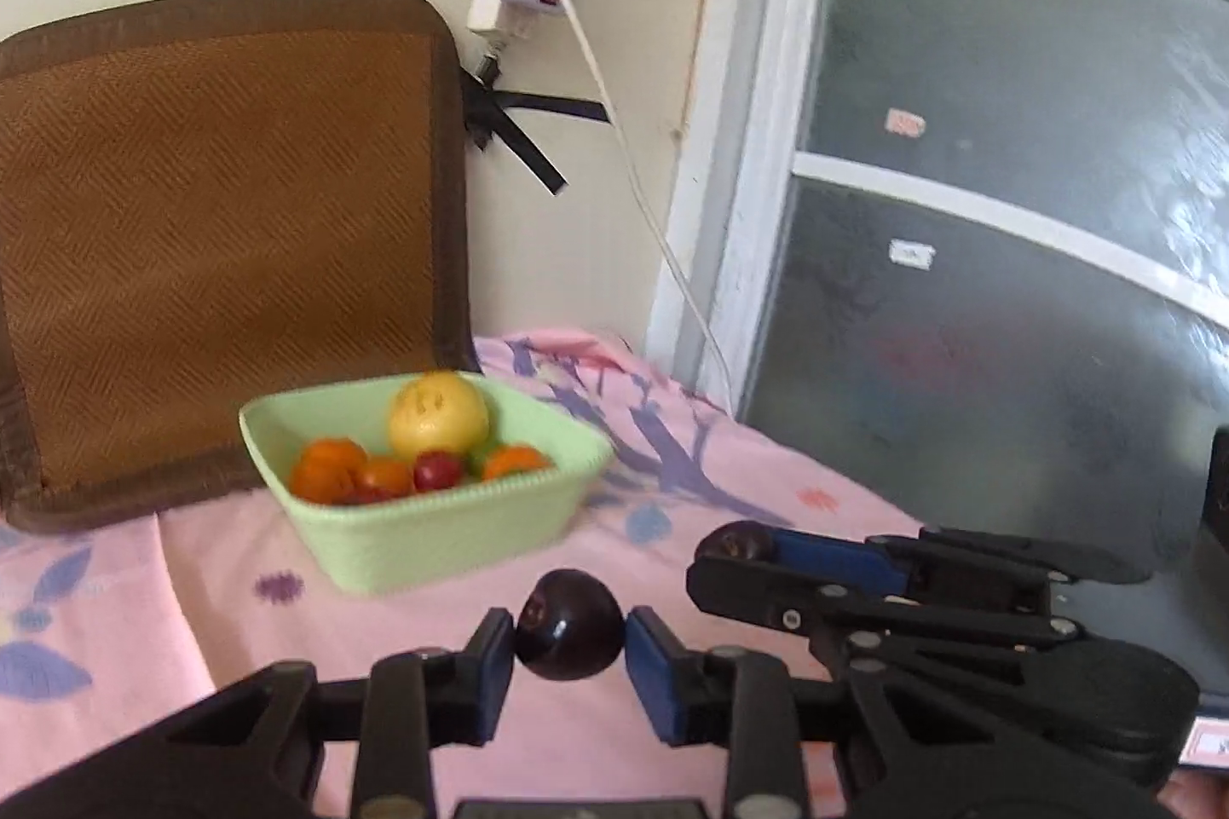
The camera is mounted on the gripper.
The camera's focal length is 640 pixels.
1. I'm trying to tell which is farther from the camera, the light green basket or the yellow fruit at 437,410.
the yellow fruit
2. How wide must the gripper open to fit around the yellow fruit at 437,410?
61 mm
